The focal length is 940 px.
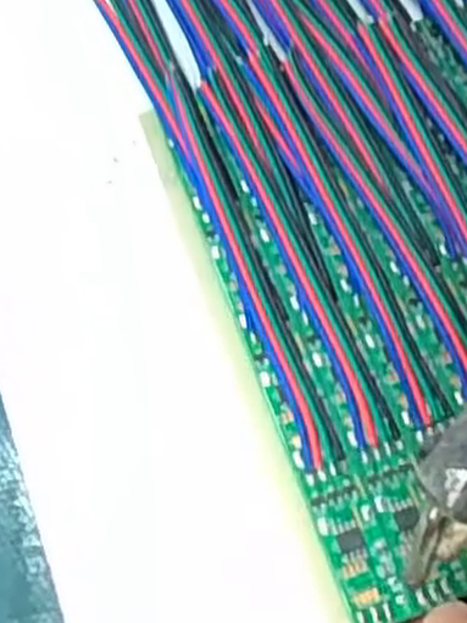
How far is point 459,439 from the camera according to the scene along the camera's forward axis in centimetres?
16.0

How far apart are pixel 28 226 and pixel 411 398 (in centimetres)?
9.9

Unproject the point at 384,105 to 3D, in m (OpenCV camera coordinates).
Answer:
(0.037, -0.050, 0.226)

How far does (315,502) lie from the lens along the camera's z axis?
0.19 meters

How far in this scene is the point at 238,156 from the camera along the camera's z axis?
224 mm

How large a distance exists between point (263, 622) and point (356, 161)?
0.339 ft

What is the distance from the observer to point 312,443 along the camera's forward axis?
0.20 m

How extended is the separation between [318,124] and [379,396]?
0.07 m

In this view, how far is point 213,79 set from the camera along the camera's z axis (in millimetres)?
229

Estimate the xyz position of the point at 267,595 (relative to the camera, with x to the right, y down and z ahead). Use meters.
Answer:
(0.007, 0.055, 0.191)

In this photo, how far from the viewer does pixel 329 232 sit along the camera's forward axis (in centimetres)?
21.7

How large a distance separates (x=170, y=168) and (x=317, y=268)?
4.5 cm

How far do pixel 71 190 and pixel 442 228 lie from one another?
3.52 inches

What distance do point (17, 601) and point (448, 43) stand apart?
0.559ft

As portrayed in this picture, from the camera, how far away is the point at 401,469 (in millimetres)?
195

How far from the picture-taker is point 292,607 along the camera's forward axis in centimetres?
19.0

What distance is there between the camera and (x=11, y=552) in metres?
0.23

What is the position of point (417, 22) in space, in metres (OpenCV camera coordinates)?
(0.048, -0.075, 0.237)
